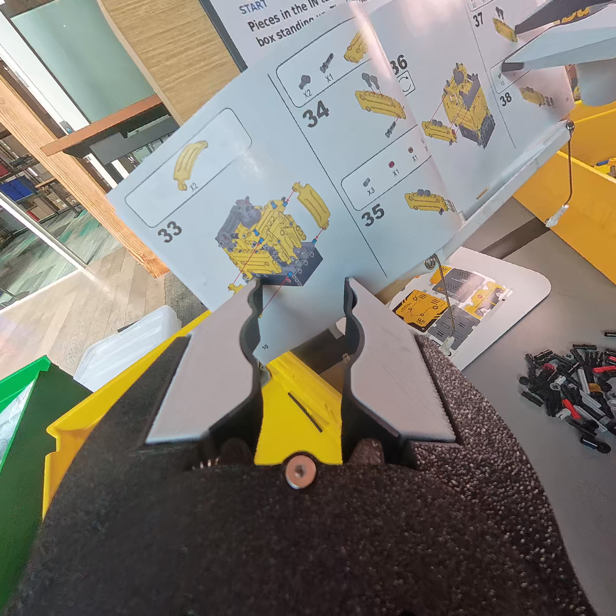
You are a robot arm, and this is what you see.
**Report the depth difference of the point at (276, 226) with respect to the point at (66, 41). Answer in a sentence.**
That's about -210.3 centimeters.

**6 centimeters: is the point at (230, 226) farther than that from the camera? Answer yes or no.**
yes

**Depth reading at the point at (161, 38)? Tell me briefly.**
Somewhere near 11.3 centimeters.

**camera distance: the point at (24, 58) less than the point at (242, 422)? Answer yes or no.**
no

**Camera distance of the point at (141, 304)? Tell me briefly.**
Roughly 204.3 centimeters.

